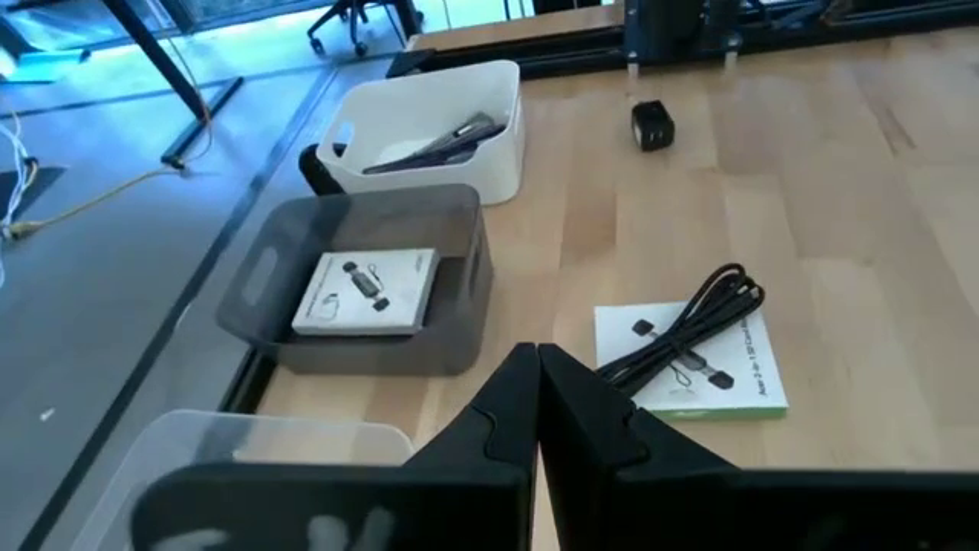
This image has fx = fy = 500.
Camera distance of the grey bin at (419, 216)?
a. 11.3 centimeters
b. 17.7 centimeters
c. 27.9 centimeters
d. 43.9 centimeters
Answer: d.
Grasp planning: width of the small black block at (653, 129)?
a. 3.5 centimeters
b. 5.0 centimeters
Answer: a.
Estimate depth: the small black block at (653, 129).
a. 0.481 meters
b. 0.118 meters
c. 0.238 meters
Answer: a.
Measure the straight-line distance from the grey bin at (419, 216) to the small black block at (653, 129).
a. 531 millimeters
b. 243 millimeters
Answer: b.
